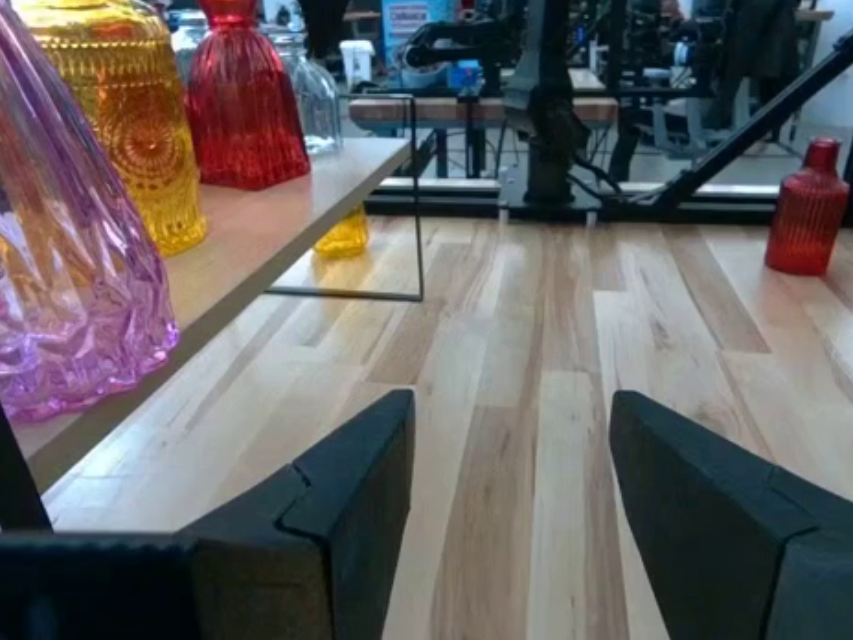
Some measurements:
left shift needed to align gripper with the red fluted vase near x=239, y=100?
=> yes
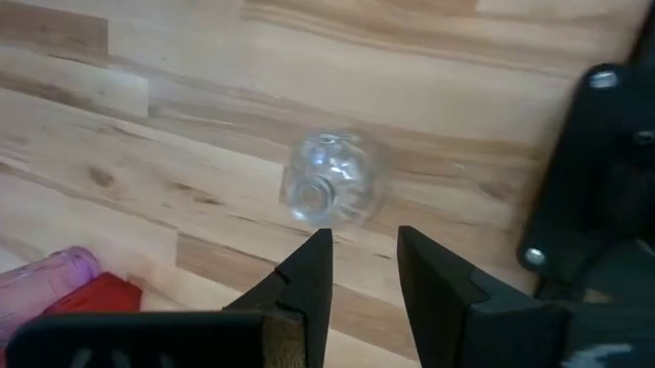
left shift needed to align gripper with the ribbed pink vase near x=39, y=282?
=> yes
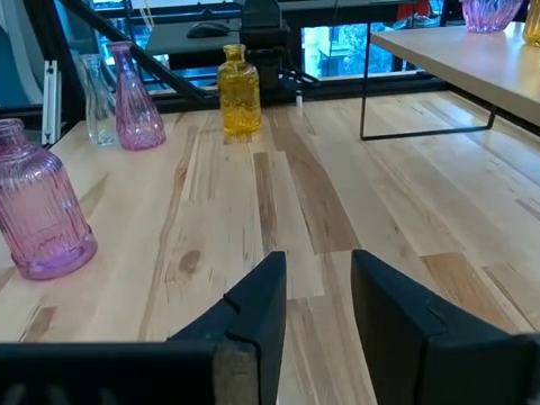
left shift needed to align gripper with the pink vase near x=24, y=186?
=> yes
